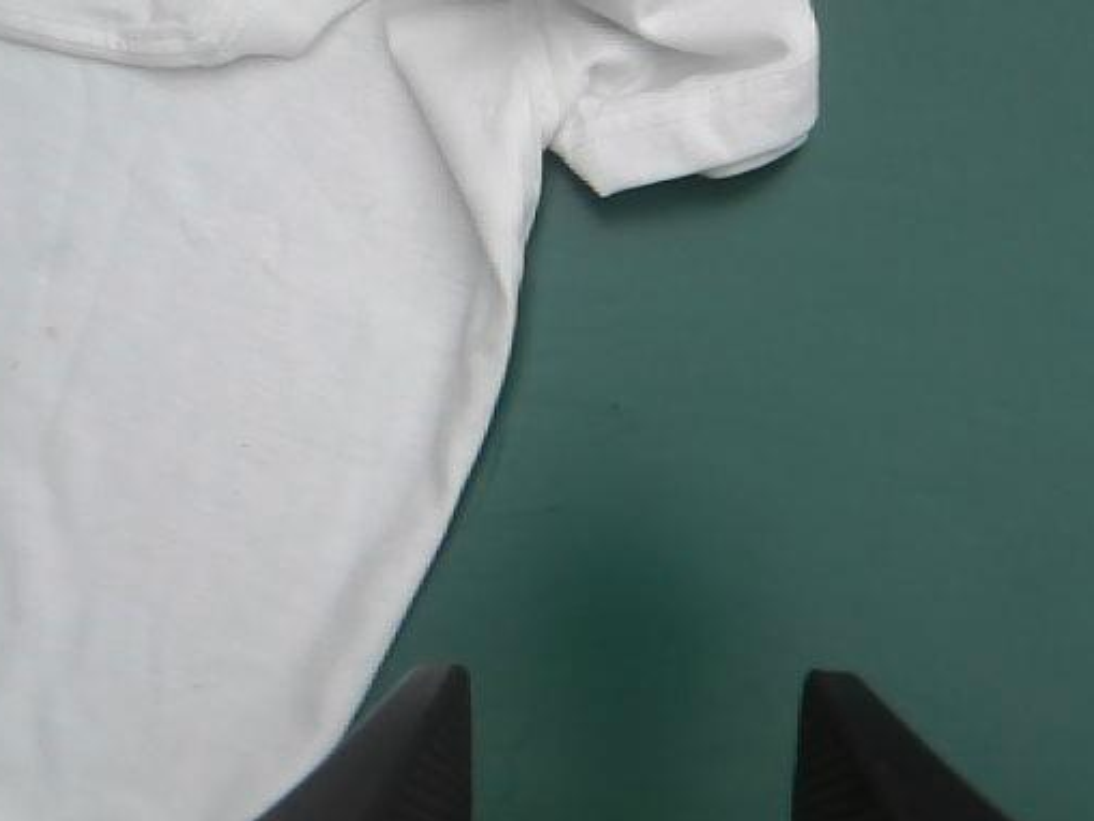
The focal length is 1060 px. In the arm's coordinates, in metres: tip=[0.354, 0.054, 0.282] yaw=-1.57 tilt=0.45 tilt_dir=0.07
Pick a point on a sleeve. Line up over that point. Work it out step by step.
Sleeve: at (669, 87)
Spot straight below the gripper: (640, 629)
Gap right in the picture: about 0.005 m
Gap up in the picture: about 0.158 m
Picture right, in the arm's axes = (cos(yaw), sin(yaw)) = (cos(-1.57), sin(-1.57)) = (0.001, -1.000)
Picture up, in the arm's axes = (-sin(yaw), cos(yaw)) = (1.000, 0.001)
Move = gap right * picture right + gap up * picture up = 0.005 * (0.001, -1.000) + 0.158 * (1.000, 0.001) = (0.158, -0.005) m
Goal = tip + move = (0.354, 0.054) + (0.158, -0.005) = (0.512, 0.049) m
Length of the move = sqrt(0.158^2 + (-0.005)^2) = 0.158 m
Lined up before the move (within 0.02 m)? 0.158 >= 0.02, so no
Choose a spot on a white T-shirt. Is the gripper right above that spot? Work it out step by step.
White T-shirt: at (233, 224)
Spot straight below the gripper: (640, 629)
Gap right in the picture: about -0.125 m
Gap up in the picture: about 0.119 m
Picture right, in the arm's axes = (cos(yaw), sin(yaw)) = (cos(-1.57), sin(-1.57)) = (0.001, -1.000)
Picture up, in the arm's axes = (-sin(yaw), cos(yaw)) = (1.000, 0.001)
Move = gap right * picture right + gap up * picture up = -0.125 * (0.001, -1.000) + 0.119 * (1.000, 0.001) = (0.119, 0.125) m
Goal = tip + move = (0.354, 0.054) + (0.119, 0.125) = (0.473, 0.179) m
Length of the move = sqrt(0.119^2 + 0.125^2) = 0.173 m
Lined up (within 0.02 m)? 0.173 >= 0.02, so no
